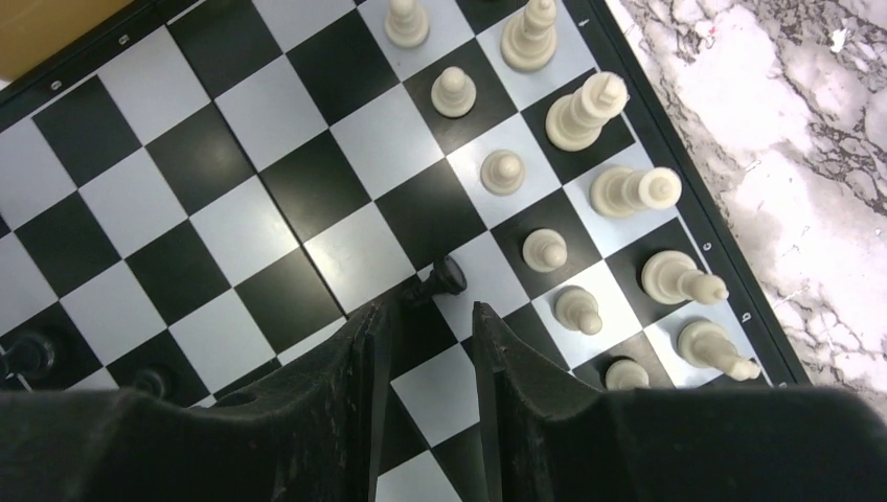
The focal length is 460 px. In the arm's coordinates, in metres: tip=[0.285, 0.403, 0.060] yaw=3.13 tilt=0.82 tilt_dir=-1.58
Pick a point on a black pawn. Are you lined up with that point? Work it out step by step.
Black pawn: at (445, 281)
Where the gripper would land if lowered vertically: (433, 300)
Gap right in the image ≈ 0.005 m
Gap up in the image ≈ 0.007 m
Image right, in the arm's axes = (cos(yaw), sin(yaw)) = (cos(3.13), sin(3.13)) = (-1.000, 0.012)
Image up, in the arm's axes = (-sin(yaw), cos(yaw)) = (-0.012, -1.000)
Move = gap right * image right + gap up * image up = 0.005 * (-1.000, 0.012) + 0.007 * (-0.012, -1.000) = (-0.005, -0.007) m
Target = tip + move = (0.285, 0.403) + (-0.005, -0.007) = (0.280, 0.396) m
Length of the move = sqrt((-0.005)^2 + (-0.007)^2) = 0.009 m
Lined up (within 0.02 m)? 0.009 < 0.02, so yes
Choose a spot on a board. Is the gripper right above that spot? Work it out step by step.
Board: at (242, 188)
Where the gripper would land if lowered vertically: (433, 300)
Gap right in the image ≈ -0.072 m
Gap up in the image ≈ 0.043 m
Image right, in the arm's axes = (cos(yaw), sin(yaw)) = (cos(3.13), sin(3.13)) = (-1.000, 0.012)
Image up, in the arm's axes = (-sin(yaw), cos(yaw)) = (-0.012, -1.000)
Move = gap right * image right + gap up * image up = -0.072 * (-1.000, 0.012) + 0.043 * (-0.012, -1.000) = (0.071, -0.044) m
Target = tip + move = (0.285, 0.403) + (0.071, -0.044) = (0.356, 0.359) m
Length of the move = sqrt(0.071^2 + (-0.044)^2) = 0.084 m
Lined up (within 0.02 m)? 0.084 >= 0.02, so no
